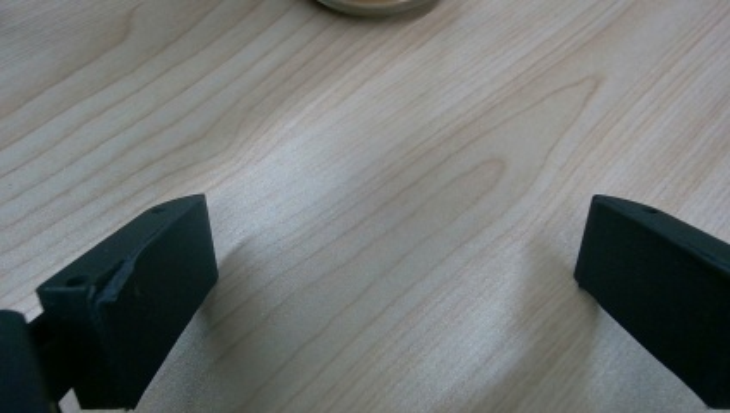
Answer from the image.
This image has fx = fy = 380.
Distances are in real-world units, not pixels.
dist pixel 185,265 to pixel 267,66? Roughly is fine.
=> 3 in
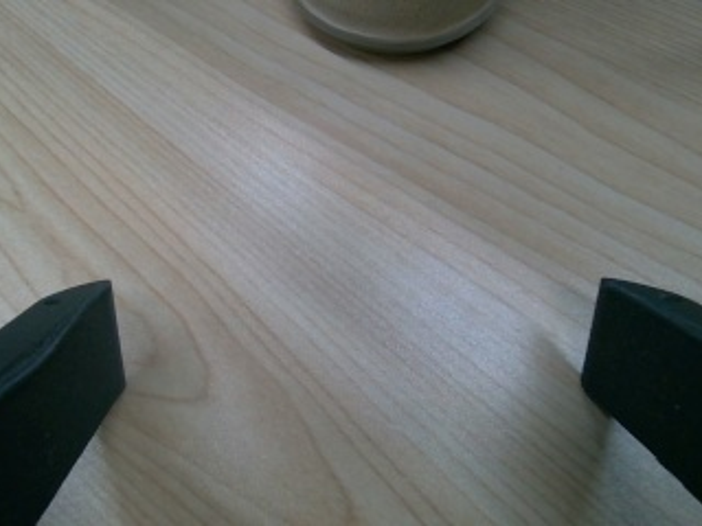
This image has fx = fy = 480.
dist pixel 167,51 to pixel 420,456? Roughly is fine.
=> 5 in
